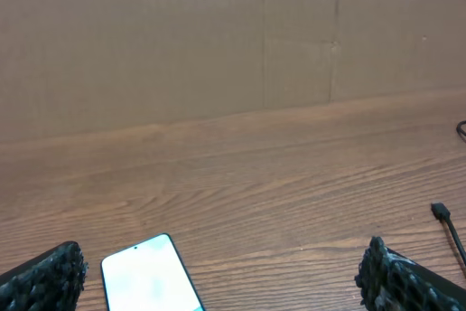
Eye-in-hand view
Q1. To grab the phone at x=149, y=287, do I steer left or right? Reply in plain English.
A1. To bring the tool in line with the phone at x=149, y=287, nudge it left.

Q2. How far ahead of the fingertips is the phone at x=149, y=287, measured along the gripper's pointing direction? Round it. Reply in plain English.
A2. In the gripper's forward direction, the gap from the tips to the phone at x=149, y=287 measures 12 cm.

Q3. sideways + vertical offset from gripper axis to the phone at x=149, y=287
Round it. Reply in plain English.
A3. In the gripper's own frame, pointing the fingers straight at the phone at x=149, y=287 calls for a shift of 7 cm left and 16 cm down.

